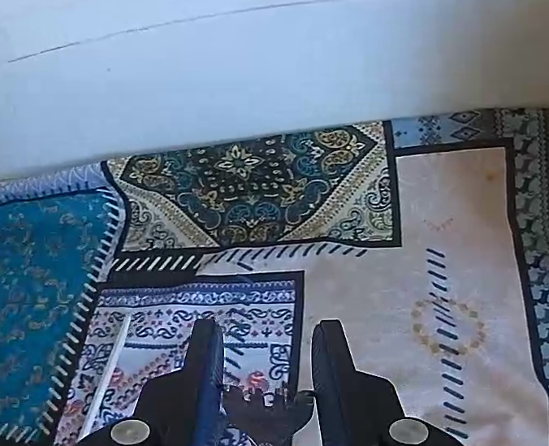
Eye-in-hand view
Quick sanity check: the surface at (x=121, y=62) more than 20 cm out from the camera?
yes
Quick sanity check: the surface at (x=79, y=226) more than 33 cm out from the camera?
yes
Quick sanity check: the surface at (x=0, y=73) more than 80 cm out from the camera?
no
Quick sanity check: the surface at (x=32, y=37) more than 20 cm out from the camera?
yes
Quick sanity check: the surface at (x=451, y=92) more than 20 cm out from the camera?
yes
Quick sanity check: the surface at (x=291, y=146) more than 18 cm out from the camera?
yes
